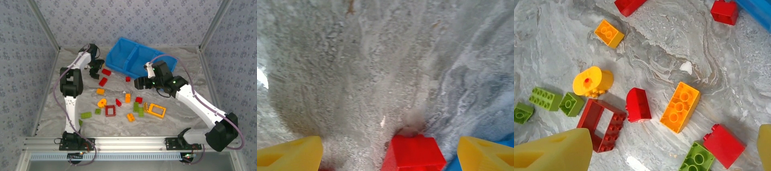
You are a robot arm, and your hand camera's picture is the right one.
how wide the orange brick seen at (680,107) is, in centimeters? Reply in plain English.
Width-wise, the orange brick seen at (680,107) comes in at 4 centimeters.
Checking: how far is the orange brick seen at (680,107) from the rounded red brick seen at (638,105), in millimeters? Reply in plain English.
Going straight from the orange brick seen at (680,107) to the rounded red brick seen at (638,105) covers 61 millimeters.
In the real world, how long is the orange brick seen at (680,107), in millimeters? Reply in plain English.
The span of the orange brick seen at (680,107) along its longest direction is 64 millimeters.
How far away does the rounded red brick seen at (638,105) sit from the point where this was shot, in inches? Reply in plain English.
The depth of the rounded red brick seen at (638,105) is 12 inches.
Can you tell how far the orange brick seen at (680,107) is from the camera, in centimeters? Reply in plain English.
Measured from the camera, the orange brick seen at (680,107) is 29 centimeters away.
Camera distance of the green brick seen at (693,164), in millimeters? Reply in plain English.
Looking through the camera, the green brick seen at (693,164) is about 269 millimeters away.
